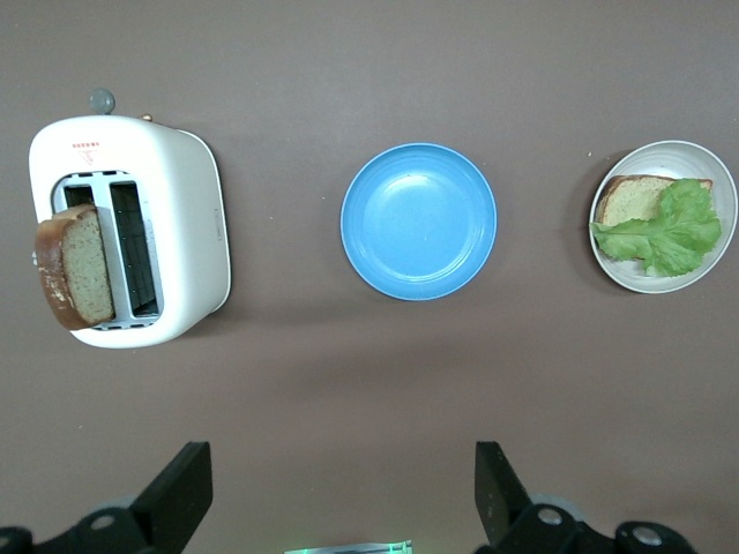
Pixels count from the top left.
Using the camera axes x right, y down, z forward, what are the x, y, z coordinates of the slice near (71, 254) in inches?
(-10.0, -0.9, 14.7)
vector from the fingertips to the toaster, camera axes (x right, y down, z forward), in inches?
(-7.8, -6.4, 9.7)
